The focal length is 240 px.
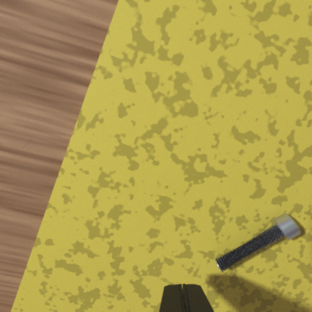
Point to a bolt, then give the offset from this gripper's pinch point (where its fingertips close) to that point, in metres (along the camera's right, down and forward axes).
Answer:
[265,238], offset (0.046, -0.016, 0.018)

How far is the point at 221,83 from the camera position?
113 millimetres

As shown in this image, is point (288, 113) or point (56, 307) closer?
point (288, 113)

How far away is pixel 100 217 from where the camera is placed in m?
0.13

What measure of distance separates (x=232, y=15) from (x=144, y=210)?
10.3 centimetres

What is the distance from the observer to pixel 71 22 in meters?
0.11

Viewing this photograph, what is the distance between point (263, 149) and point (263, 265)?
0.07 m

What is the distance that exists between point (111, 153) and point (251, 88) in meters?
0.08

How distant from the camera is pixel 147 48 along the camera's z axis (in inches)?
4.26

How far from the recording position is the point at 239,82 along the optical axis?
0.11 m

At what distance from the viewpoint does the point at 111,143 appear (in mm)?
118

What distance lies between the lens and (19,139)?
11.8cm

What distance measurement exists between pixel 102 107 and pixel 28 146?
4.3cm

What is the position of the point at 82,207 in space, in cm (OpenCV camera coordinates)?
(-3.9, 2.7, 12.6)

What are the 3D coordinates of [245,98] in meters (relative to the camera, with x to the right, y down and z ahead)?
(0.043, -0.028, 0.115)

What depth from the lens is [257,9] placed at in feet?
0.35
